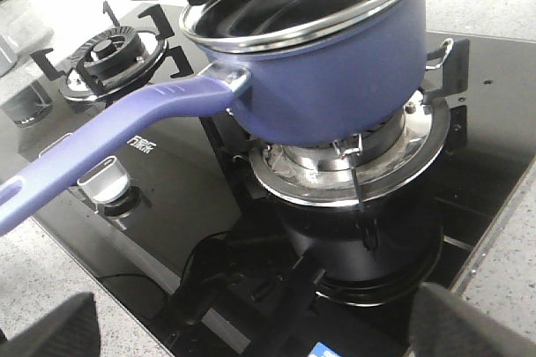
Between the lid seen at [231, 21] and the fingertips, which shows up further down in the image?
the fingertips
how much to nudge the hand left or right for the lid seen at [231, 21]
16 mm to the left
